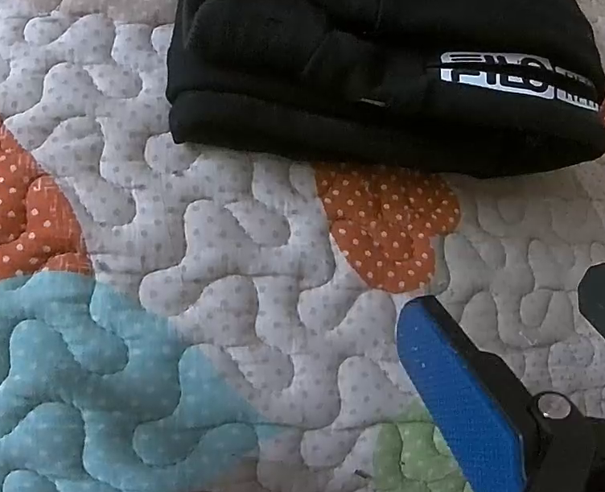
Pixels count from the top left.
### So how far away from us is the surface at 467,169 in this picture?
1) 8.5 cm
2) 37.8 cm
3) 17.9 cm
3) 17.9 cm

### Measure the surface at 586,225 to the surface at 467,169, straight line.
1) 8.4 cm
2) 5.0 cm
1) 8.4 cm

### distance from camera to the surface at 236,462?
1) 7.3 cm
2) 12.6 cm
2) 12.6 cm

